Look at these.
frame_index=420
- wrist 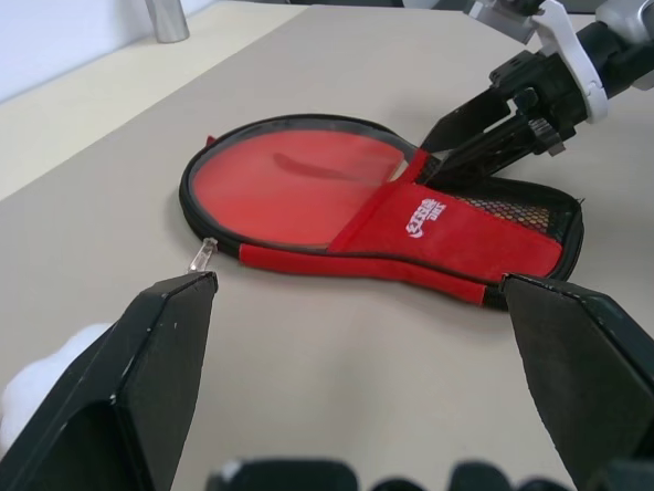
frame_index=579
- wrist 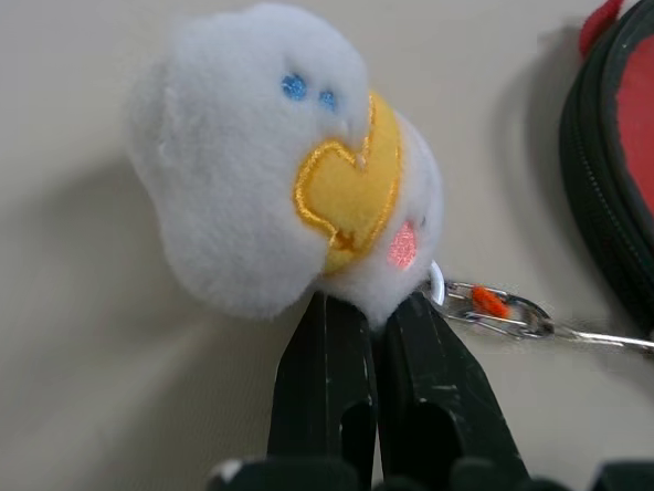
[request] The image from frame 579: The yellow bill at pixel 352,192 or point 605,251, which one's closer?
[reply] The yellow bill at pixel 352,192.
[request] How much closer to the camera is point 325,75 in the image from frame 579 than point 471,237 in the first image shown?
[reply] 18.4 centimeters.
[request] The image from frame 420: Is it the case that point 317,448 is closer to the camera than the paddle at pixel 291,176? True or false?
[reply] True.
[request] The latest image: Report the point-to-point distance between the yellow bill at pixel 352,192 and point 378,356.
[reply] 2.8 centimeters.
